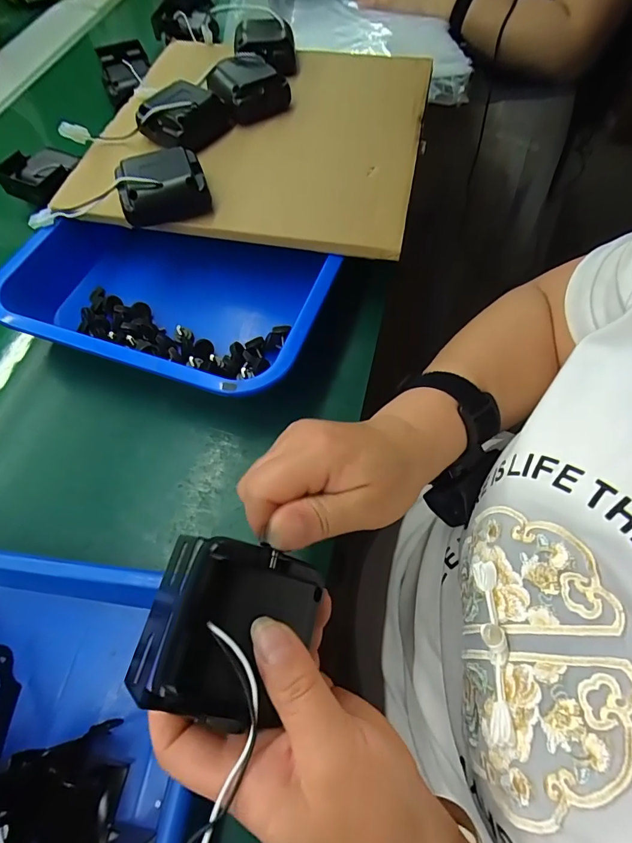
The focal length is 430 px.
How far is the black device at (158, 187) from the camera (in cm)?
35.3
